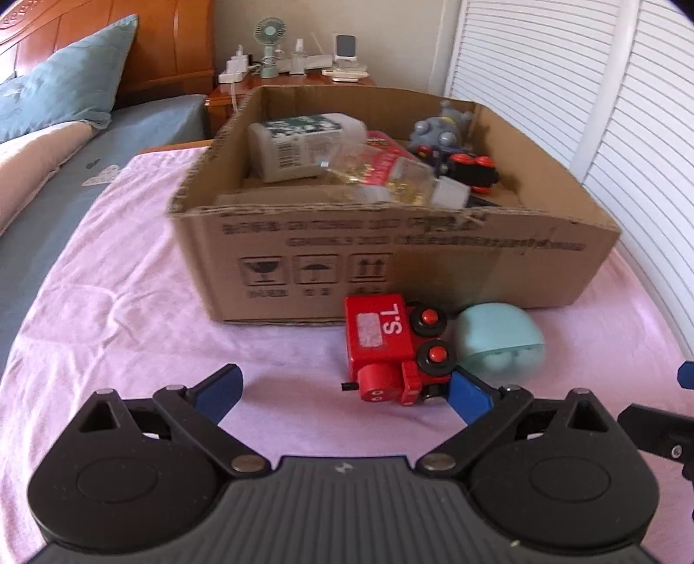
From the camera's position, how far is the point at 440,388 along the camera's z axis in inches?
5.34

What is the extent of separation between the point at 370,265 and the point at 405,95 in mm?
258

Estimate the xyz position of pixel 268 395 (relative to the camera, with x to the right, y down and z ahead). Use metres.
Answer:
(-0.037, 0.051, 0.151)

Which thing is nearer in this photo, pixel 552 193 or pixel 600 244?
pixel 600 244

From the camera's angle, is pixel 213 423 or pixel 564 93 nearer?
pixel 213 423

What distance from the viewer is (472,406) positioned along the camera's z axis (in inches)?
4.33

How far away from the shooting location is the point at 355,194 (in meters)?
0.160

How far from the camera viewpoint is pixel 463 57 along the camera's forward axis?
87.7 centimetres

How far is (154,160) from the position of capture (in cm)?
31.0

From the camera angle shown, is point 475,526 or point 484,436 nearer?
point 475,526

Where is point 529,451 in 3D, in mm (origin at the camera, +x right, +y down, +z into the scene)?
(41, 36, 57)

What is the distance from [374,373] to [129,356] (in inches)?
5.43

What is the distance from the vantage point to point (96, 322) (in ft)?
0.543

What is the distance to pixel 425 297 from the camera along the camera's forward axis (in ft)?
0.553

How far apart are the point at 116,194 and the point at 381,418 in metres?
0.322

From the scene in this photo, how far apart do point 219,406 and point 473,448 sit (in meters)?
0.094

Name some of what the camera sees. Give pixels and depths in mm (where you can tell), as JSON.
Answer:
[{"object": "red toy train", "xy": [391, 351], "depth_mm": 141}, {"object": "pale teal earbud case", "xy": [499, 342], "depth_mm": 154}, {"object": "clear jar", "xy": [391, 178]}, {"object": "black-and-red toy car", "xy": [468, 168], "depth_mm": 238}, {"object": "white bottle", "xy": [302, 143], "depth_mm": 215}, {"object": "cardboard box", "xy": [433, 256], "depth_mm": 146}]

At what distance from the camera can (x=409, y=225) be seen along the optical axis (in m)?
0.132
